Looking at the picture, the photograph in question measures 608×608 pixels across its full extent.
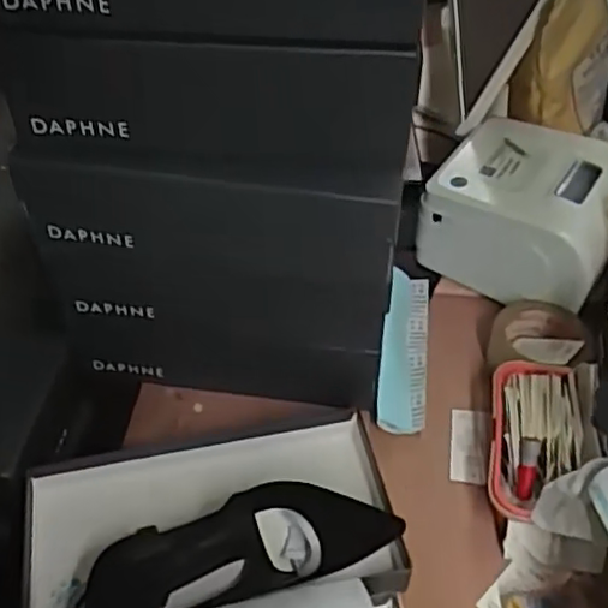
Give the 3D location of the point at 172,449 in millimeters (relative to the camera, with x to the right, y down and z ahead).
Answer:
(-118, 131, 702)

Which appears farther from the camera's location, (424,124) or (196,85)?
(424,124)

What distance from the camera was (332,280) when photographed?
60.6 centimetres

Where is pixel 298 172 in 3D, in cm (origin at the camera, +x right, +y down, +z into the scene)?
(-0.4, -9.7, 57.0)

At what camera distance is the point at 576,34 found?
85.7 centimetres

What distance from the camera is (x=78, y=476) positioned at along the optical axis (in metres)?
0.690

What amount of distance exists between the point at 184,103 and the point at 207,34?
52 millimetres

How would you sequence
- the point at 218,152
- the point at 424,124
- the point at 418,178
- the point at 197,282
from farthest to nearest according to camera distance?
the point at 424,124 → the point at 418,178 → the point at 197,282 → the point at 218,152

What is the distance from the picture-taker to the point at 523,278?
83.9cm

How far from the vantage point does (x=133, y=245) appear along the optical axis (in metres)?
0.626

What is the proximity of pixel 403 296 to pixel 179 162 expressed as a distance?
0.361 m

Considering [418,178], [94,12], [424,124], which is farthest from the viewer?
[424,124]

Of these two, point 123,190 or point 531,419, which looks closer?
point 123,190

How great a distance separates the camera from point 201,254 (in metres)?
0.618

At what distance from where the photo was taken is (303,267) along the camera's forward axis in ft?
1.984

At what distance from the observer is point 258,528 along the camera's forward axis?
0.629 metres

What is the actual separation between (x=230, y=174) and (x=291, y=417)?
267 mm

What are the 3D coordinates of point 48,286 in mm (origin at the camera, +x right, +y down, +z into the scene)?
(-633, -44, 1924)

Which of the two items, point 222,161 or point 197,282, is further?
point 197,282

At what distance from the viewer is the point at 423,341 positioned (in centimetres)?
83.8

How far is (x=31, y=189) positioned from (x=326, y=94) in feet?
0.792

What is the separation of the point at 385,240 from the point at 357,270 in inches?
1.35

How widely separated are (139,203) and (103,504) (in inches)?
11.07
